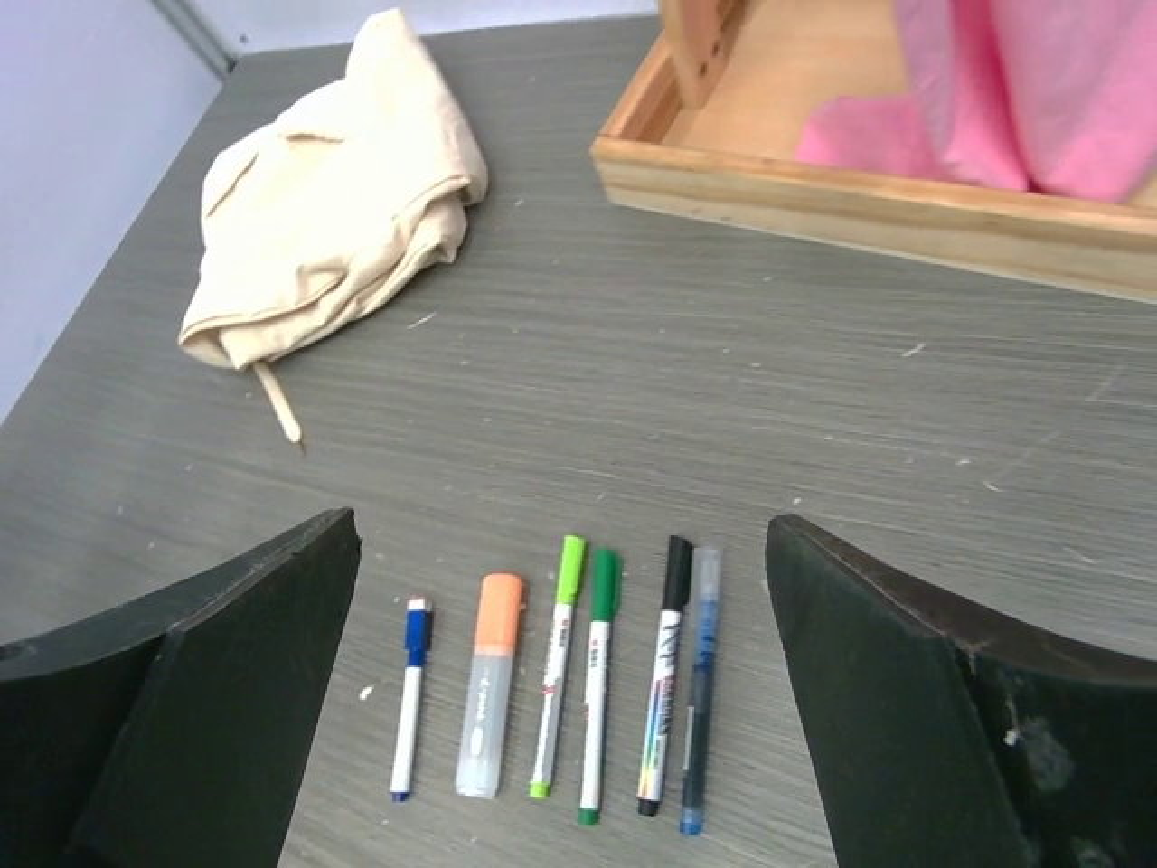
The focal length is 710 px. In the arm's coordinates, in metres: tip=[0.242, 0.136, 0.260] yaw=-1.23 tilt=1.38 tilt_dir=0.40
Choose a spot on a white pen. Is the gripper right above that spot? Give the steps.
White pen: pixel (420, 613)
Where the gripper would land: (728, 701)
Offset right in the picture ≈ -0.176 m
Offset up in the picture ≈ 0.058 m
Picture right, in the arm's axes = (cos(yaw), sin(yaw)) = (cos(-1.23), sin(-1.23)) = (0.334, -0.942)
Picture up, in the arm's axes = (-sin(yaw), cos(yaw)) = (0.942, 0.334)
Move = offset right * picture right + offset up * picture up = -0.176 * (0.334, -0.942) + 0.058 * (0.942, 0.334) = (-0.004, 0.185) m
Goal = tip + move = (0.242, 0.136) + (-0.004, 0.185) = (0.238, 0.321) m
Length of the move = sqrt((-0.004)^2 + 0.185^2) = 0.185 m
Lined up (within 0.02 m)? 0.185 >= 0.02, so no
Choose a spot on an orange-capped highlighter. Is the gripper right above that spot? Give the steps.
Orange-capped highlighter: pixel (499, 606)
Where the gripper would land: (728, 701)
Offset right in the picture ≈ -0.120 m
Offset up in the picture ≈ 0.055 m
Picture right, in the arm's axes = (cos(yaw), sin(yaw)) = (cos(-1.23), sin(-1.23)) = (0.334, -0.942)
Picture up, in the arm's axes = (-sin(yaw), cos(yaw)) = (0.942, 0.334)
Move = offset right * picture right + offset up * picture up = -0.120 * (0.334, -0.942) + 0.055 * (0.942, 0.334) = (0.012, 0.131) m
Goal = tip + move = (0.242, 0.136) + (0.012, 0.131) = (0.254, 0.267) m
Length of the move = sqrt(0.012^2 + 0.131^2) = 0.132 m
Lined up (within 0.02 m)? 0.132 >= 0.02, so no
